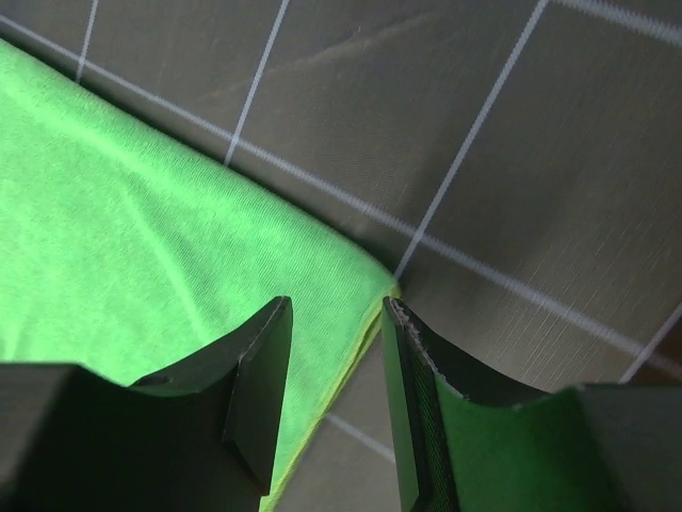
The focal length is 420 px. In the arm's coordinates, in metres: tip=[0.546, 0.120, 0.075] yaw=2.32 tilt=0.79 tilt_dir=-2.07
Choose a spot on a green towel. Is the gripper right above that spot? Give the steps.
Green towel: pixel (141, 250)
Going straight down, the gripper lands at: (370, 279)
Error right in the image ≈ -0.139 m
Error up in the image ≈ 0.008 m
Image right, in the arm's axes = (cos(yaw), sin(yaw)) = (cos(2.32), sin(2.32)) = (-0.681, 0.732)
Image up, in the arm's axes = (-sin(yaw), cos(yaw)) = (-0.732, -0.681)
Move = error right × image right + error up × image up = -0.139 × (-0.681, 0.732) + 0.008 × (-0.732, -0.681) = (0.089, -0.107) m
New position = tip + move = (0.546, 0.120) + (0.089, -0.107) = (0.635, 0.013) m
Length of the move = √(0.089² + (-0.107)²) = 0.139 m
Lined up (within 0.02 m)? 0.139 ≥ 0.02, so no
